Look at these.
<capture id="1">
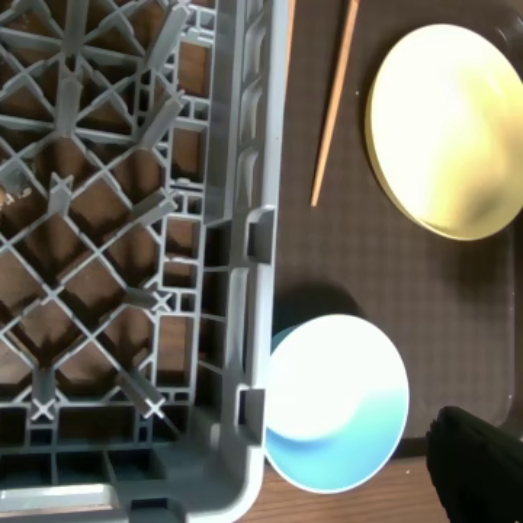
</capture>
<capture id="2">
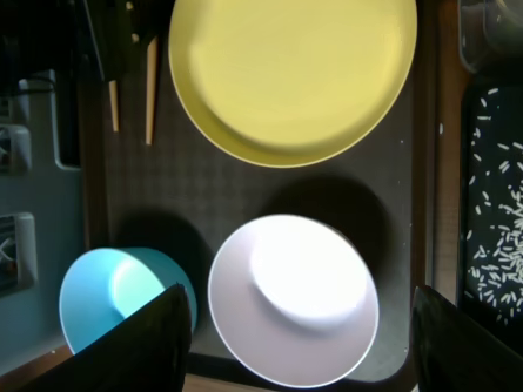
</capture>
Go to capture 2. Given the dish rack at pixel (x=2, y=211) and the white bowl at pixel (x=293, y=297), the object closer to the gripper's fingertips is the white bowl.
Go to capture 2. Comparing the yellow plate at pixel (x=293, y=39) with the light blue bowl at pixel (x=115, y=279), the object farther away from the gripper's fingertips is the light blue bowl.
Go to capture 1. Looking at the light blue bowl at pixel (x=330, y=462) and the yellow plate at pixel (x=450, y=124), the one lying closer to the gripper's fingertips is the light blue bowl.
